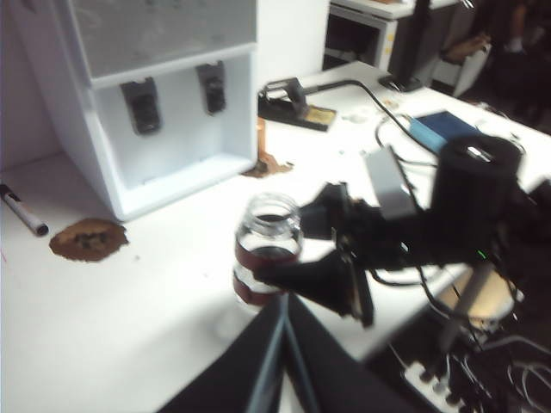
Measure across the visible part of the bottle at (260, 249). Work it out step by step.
True size ≈ 5.7 cm
Edges: (235, 248), (300, 252)
Apparent size = √((300 - 235)² + (252 - 248)²) = 65 px
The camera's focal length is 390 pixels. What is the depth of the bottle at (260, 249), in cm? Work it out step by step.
Depth = focal length × true size / apparent size = 390 × 5.7 / 65 = 34.2 cm
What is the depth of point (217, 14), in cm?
48.2
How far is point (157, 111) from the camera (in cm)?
52.7
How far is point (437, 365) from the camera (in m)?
1.16
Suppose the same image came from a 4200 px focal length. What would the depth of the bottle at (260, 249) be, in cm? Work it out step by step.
Depth = focal length × true size / apparent size = 4200 × 5.7 / 65 = 368.3 cm
